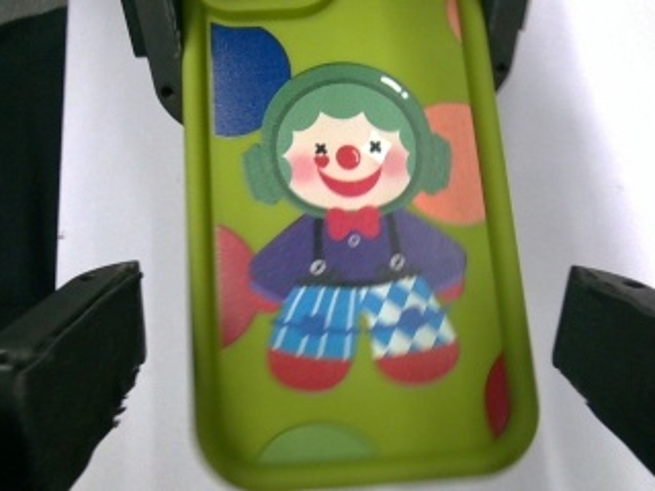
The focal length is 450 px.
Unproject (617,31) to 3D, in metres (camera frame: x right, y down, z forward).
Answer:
(0.147, -0.109, 0.233)

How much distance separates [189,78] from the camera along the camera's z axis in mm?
106

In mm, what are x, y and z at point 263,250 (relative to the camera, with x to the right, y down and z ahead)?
(-14, 1, 99)

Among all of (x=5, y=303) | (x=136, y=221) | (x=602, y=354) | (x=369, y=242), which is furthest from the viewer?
(x=5, y=303)

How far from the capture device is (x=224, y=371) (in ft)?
0.31

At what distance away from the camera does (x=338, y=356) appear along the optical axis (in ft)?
0.32

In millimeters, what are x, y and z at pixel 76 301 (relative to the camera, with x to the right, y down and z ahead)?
(-39, 9, 66)

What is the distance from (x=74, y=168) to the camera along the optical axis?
0.20m

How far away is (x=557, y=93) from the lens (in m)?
0.22

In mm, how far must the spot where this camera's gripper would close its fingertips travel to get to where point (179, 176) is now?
122

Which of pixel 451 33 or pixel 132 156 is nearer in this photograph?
pixel 451 33

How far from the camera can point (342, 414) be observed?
3.79 inches

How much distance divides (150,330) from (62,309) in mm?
129

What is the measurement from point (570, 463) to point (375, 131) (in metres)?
0.16

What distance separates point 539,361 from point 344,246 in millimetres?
131

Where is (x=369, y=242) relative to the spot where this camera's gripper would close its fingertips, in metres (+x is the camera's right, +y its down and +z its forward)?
(0.006, -0.007, -0.011)

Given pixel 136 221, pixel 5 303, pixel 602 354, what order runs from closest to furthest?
pixel 602 354, pixel 136 221, pixel 5 303

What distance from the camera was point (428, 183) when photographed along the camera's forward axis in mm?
105

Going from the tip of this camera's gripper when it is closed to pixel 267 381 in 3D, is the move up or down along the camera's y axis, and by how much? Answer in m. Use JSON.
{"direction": "down", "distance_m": 0.023}

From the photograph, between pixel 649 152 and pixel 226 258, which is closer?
pixel 226 258

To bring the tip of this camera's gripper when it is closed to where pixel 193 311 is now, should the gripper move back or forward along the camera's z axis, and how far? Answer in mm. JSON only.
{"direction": "back", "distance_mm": 18}

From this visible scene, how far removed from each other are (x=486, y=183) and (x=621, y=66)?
7.08 inches

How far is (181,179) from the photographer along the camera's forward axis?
0.20 metres

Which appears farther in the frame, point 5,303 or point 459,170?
point 5,303

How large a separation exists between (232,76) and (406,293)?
2.60 inches

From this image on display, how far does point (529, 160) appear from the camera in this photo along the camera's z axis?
8.35 inches

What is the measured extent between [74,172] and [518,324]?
0.20 metres
